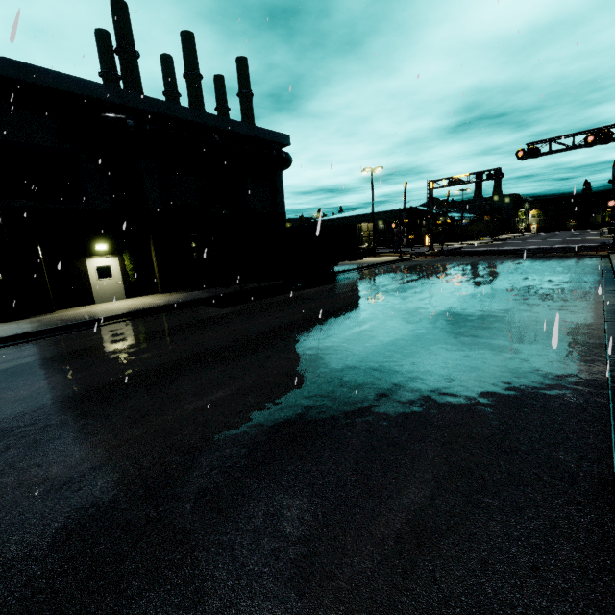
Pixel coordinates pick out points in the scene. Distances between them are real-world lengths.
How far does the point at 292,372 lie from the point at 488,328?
567cm

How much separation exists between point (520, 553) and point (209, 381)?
5404 millimetres

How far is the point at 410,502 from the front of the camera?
10.3 ft

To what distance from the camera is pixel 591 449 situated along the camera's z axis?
12.1 ft

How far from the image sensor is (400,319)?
392 inches

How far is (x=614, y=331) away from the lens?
7.28 meters

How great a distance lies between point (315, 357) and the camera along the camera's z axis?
722 centimetres

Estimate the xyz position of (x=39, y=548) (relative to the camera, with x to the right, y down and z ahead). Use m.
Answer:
(-2.56, 2.30, 2.94)

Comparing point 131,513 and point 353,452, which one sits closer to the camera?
point 131,513

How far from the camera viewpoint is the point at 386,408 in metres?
4.87

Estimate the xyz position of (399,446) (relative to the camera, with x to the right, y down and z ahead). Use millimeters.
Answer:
(1188, 1797, 3980)

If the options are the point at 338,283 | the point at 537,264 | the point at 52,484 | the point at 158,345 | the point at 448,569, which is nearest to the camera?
the point at 448,569

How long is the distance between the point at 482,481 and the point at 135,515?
3709mm

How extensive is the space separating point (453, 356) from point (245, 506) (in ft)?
17.2

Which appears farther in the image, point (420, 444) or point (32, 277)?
point (32, 277)

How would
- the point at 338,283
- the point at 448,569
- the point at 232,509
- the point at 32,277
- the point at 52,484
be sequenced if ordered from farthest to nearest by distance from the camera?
the point at 338,283, the point at 32,277, the point at 52,484, the point at 232,509, the point at 448,569

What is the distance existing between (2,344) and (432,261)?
95.8ft

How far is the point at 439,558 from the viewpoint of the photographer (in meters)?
2.57

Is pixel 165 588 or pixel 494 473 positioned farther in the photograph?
pixel 494 473

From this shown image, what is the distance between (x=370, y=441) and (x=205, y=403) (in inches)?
118

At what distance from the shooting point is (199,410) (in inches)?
206

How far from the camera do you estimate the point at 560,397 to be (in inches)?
190

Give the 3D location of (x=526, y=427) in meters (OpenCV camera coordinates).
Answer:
(2.96, 1.62, 4.17)
